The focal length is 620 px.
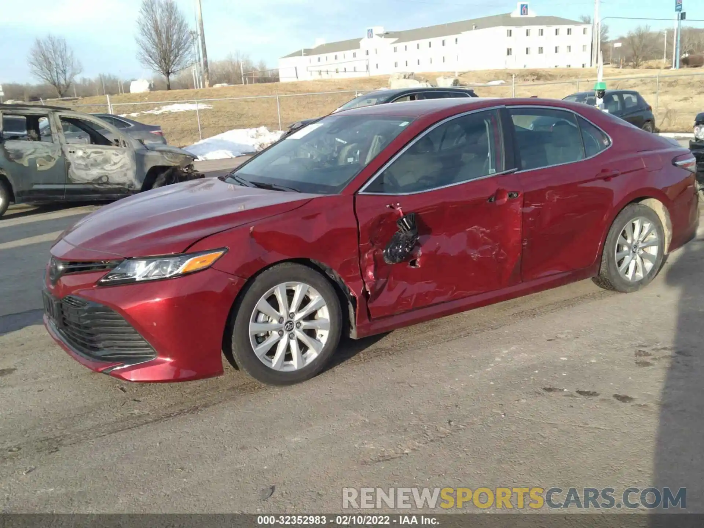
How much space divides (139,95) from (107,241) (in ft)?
137

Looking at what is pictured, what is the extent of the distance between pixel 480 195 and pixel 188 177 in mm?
8007

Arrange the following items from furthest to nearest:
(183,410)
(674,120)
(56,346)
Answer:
(674,120)
(56,346)
(183,410)

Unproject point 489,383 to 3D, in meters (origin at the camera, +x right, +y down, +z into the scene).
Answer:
(0.84, 0.73, 3.80)

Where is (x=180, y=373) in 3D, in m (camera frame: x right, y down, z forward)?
(-0.95, 0.61, 3.46)

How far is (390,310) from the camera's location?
4031 millimetres

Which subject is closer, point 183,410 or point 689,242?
point 183,410

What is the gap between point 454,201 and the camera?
13.8ft

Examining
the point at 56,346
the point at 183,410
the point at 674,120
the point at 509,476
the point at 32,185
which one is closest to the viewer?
the point at 509,476

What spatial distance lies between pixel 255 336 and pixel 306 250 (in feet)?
1.92

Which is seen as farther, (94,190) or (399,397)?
(94,190)

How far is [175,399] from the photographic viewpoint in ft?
12.2

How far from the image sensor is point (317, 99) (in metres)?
38.8

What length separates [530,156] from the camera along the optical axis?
15.3 feet

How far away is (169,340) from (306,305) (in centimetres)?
83

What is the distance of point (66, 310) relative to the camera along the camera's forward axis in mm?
3635

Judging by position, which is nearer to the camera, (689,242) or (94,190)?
(689,242)

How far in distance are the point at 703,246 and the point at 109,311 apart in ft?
20.6

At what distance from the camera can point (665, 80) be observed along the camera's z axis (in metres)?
40.4

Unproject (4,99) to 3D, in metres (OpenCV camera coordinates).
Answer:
(-31.17, -14.73, 55.91)

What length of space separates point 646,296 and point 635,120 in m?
14.8

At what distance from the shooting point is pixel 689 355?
4105 mm

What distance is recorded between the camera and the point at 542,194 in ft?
15.1
